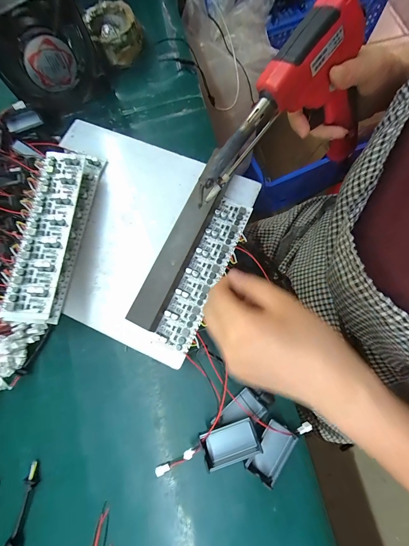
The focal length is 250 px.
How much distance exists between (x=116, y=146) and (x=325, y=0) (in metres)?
0.237

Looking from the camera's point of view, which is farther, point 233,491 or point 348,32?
point 233,491

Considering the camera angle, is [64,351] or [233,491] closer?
[233,491]

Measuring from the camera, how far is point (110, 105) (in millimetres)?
369

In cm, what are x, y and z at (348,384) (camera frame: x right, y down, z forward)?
(9.2, 7.1, 16.1)

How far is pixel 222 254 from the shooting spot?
0.266 m

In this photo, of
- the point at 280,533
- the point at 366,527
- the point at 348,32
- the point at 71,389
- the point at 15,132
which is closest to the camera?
the point at 348,32

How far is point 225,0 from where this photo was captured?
2.079 feet

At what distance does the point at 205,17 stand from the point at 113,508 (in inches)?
35.84

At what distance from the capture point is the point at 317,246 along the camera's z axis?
0.362m

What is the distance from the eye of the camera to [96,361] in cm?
28.4

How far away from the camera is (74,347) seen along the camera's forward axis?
0.285 meters

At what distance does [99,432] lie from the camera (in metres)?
0.264

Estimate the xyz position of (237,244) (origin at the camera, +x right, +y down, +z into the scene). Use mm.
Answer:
(35, -30, 269)

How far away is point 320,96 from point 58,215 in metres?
0.268

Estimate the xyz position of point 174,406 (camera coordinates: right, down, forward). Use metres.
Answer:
(-0.032, 0.140, 0.265)

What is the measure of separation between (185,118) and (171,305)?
10.86 inches

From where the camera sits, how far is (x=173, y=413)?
26.4 cm

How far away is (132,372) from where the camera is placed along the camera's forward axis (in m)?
0.279

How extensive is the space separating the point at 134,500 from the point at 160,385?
0.343ft

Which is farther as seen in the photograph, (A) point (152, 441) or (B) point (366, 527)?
(B) point (366, 527)

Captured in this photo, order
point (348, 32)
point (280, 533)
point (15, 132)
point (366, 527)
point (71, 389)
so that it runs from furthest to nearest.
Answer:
point (366, 527), point (15, 132), point (71, 389), point (280, 533), point (348, 32)

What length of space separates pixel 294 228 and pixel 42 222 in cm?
34.9
